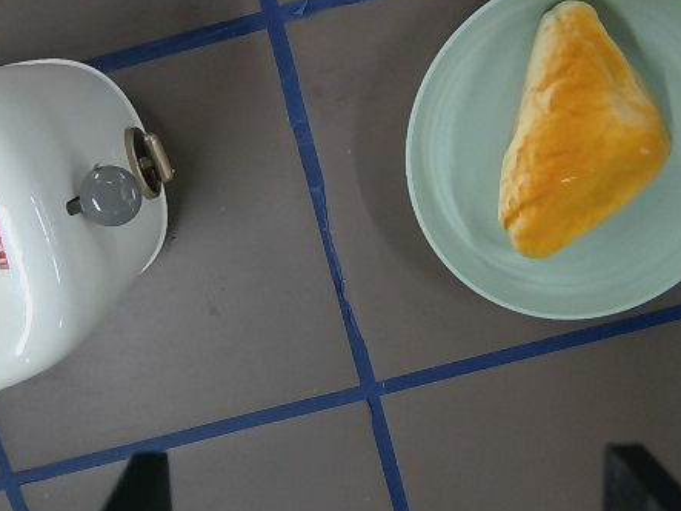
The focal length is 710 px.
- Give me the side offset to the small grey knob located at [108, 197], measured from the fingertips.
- left: 3.9 in
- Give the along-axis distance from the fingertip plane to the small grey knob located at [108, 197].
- 5.0 in
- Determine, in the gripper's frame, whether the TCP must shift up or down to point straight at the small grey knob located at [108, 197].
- up
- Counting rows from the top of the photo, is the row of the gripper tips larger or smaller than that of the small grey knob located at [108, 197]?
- larger
